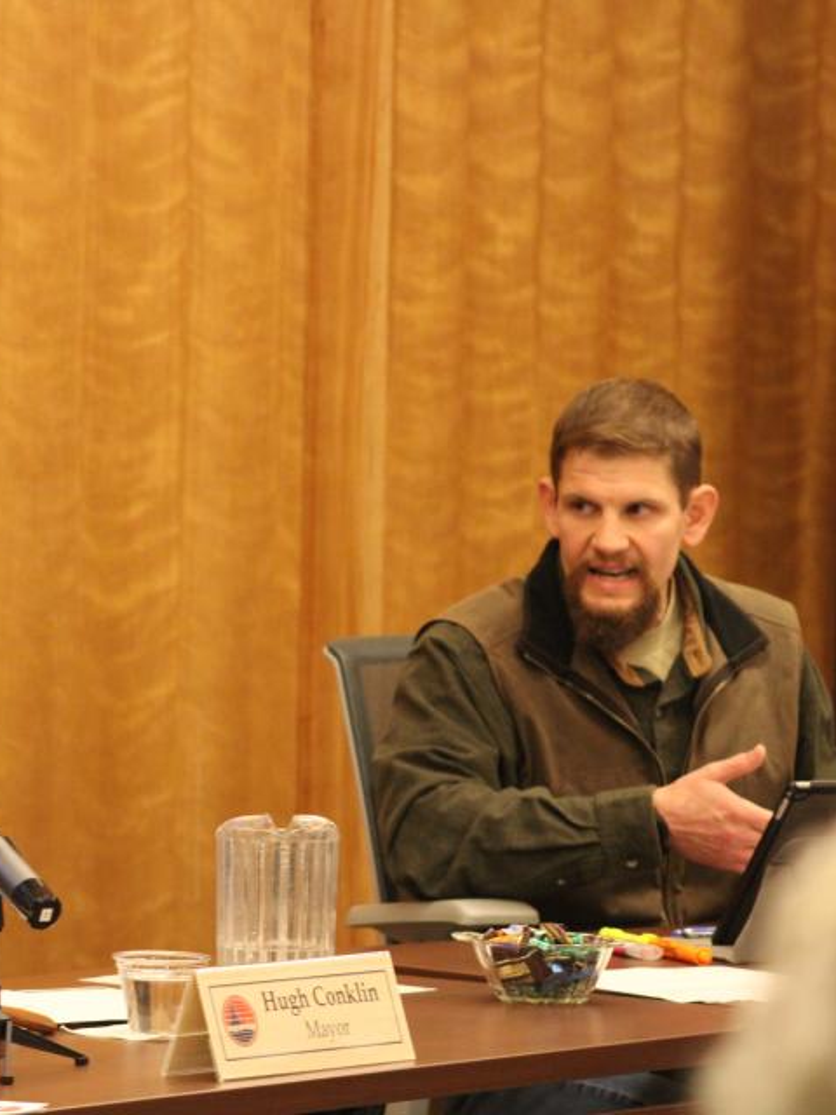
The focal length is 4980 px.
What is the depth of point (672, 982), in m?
5.51
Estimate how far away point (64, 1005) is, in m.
5.09
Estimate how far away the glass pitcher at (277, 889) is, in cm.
530.3
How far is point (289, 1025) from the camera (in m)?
4.39
